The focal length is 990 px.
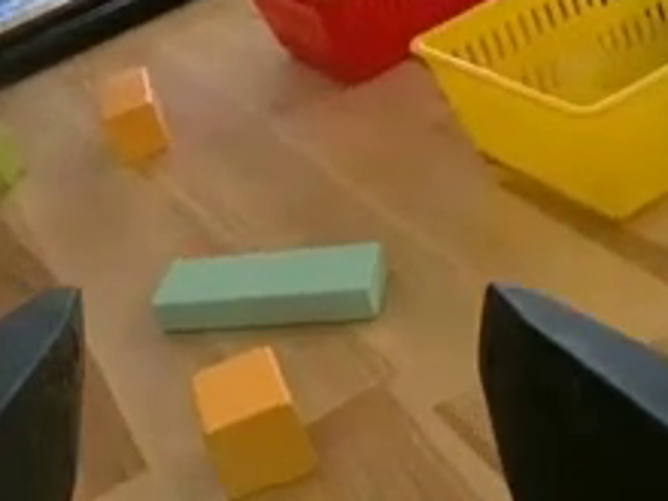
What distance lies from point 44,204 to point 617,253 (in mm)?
299

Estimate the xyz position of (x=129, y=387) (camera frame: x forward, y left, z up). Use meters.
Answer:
(0.373, 0.079, -0.052)

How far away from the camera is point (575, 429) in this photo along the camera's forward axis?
0.291 ft

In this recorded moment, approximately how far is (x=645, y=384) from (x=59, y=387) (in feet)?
0.165

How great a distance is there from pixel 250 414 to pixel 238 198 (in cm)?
18.5

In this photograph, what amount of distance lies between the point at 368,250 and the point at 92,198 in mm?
194

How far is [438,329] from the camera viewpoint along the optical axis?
0.357m

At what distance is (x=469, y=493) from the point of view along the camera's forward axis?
0.973ft

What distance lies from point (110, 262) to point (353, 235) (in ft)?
0.383

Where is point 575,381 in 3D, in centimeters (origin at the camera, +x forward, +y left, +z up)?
(8.8, -2.0, -1.1)

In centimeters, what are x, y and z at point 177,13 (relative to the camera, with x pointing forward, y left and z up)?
(72.1, 11.8, 17.8)

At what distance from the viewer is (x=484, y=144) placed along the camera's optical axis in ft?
1.405

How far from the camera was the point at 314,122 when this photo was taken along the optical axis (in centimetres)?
51.2

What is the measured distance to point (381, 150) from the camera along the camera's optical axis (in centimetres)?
47.0

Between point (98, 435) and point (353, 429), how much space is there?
0.313 feet

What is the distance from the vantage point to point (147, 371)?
1.244 feet

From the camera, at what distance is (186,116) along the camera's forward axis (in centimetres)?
56.5

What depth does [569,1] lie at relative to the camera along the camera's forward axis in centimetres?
44.9
